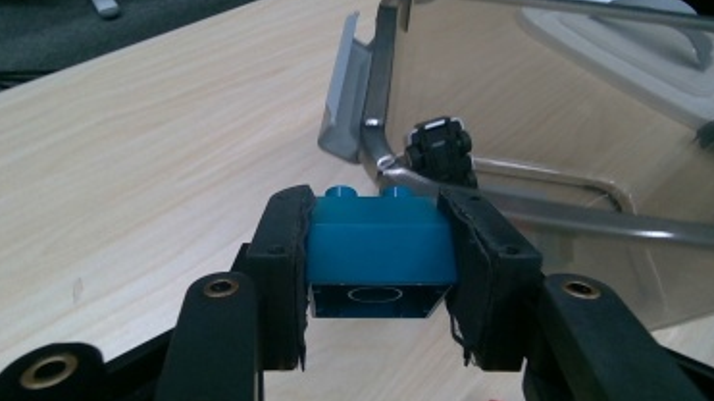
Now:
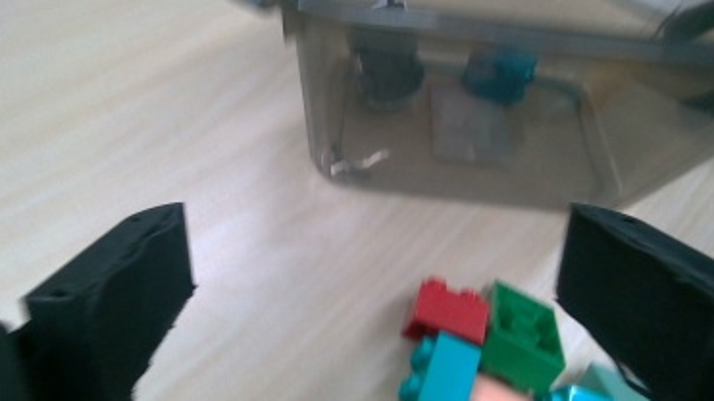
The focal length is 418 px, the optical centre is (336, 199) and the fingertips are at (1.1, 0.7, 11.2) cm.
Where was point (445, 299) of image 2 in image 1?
out of view
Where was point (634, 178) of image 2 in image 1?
[676, 292]
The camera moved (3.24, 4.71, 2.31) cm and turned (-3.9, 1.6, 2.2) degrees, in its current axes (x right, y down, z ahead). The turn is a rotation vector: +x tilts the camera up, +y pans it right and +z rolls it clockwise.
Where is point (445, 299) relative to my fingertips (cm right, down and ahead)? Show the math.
In image 1: out of view, so can't triangulate
Depth by eye ≈ 18.6 cm
Right of the camera = (x - centre x) · depth / focal length = (445 - 336) · 18.6 / 418 = 4.9 cm
Down from the camera = (y - centre y) · depth / focal length = (299 - 199) · 18.6 / 418 = 4.4 cm
From the fingertips = (right, down, depth) - fingertips = (4.9, 4.4, 18.6) - (1.1, 0.7, 11.2) = (3.8, 3.7, 7.4) cm
Is that point where the fingertips would close? no
